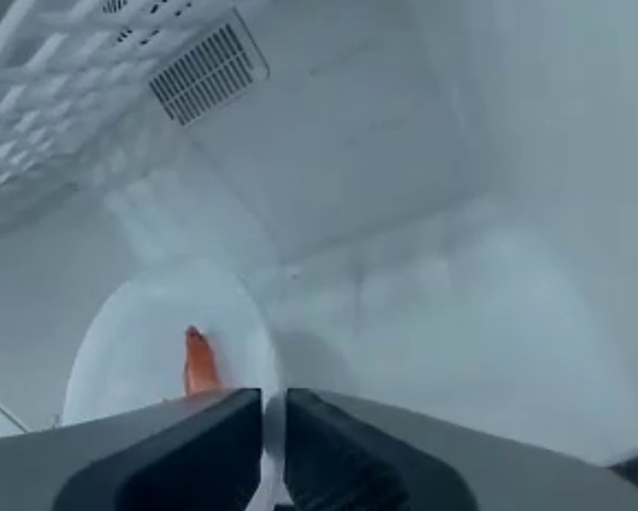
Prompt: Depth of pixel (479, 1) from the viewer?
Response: 0.112 metres

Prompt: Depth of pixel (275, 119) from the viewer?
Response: 0.245 metres

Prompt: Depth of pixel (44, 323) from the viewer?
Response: 0.223 metres

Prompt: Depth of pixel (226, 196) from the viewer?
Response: 0.287 metres

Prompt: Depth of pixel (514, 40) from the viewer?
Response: 0.105 metres

